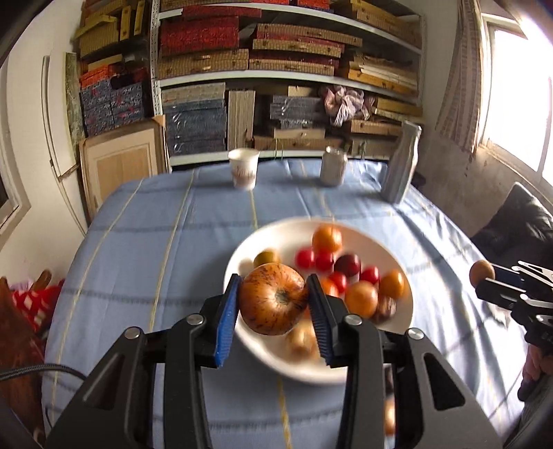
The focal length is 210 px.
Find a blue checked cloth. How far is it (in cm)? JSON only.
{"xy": [155, 241], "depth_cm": 34.7}
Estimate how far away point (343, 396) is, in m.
0.170
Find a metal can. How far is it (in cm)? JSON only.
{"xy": [333, 169], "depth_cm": 50.2}
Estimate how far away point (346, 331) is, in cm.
7.2
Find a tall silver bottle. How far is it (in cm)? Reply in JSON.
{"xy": [402, 162], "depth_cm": 42.7}
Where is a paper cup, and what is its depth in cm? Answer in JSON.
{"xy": [243, 168], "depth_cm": 46.3}
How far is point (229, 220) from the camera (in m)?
0.405
